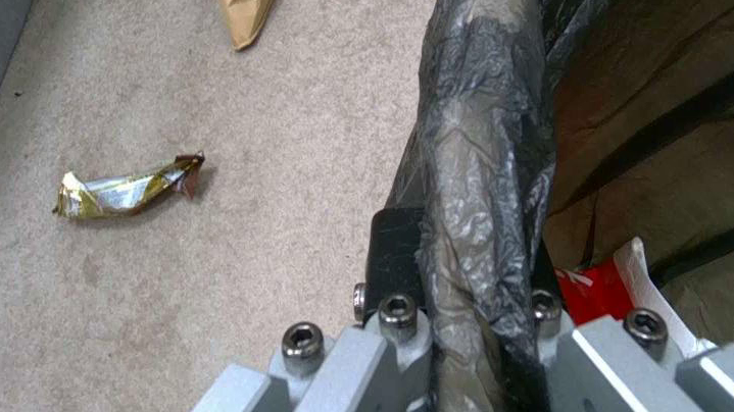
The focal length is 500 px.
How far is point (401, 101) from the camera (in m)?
0.660
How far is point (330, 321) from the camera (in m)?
0.521
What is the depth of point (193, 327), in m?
0.536
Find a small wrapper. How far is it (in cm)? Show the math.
Location: (115, 195)
Edges: (59, 199), (197, 178)
Size in the image = √((197 - 59)² + (199 - 178)²) = 140 px
True size ≈ 16.2 cm
Distance from the camera = focal length · true size / size in the image = 500 · 16.2 / 140 = 57.9 cm
